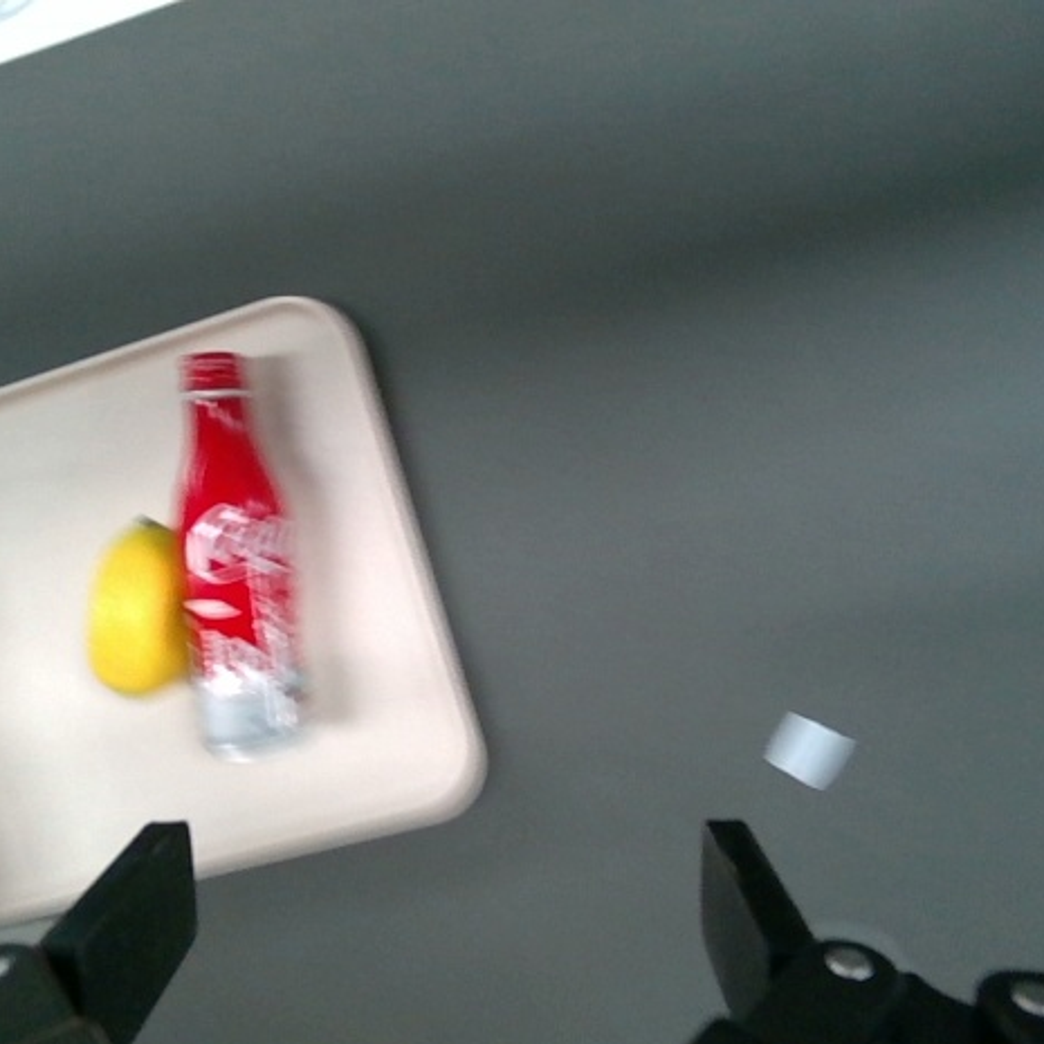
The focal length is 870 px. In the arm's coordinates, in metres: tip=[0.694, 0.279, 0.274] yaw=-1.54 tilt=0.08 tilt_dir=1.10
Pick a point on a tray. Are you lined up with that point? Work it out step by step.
Tray: at (12, 470)
Spot straight below the gripper: (514, 592)
Error right in the image ≈ -0.262 m
Error up in the image ≈ 0.068 m
Image right, in the arm's axes = (cos(yaw), sin(yaw)) = (cos(-1.54), sin(-1.54)) = (0.031, -1.000)
Image up, in the arm's axes = (-sin(yaw), cos(yaw)) = (1.000, 0.031)
Move = error right × image right + error up × image up = -0.262 × (0.031, -1.000) + 0.068 × (1.000, 0.031) = (0.060, 0.264) m
New position = tip + move = (0.694, 0.279) + (0.060, 0.264) = (0.754, 0.543) m
Distance to move = √(0.060² + 0.264²) = 0.271 m
Lined up (within 0.02 m)? 0.271 ≥ 0.02, so no
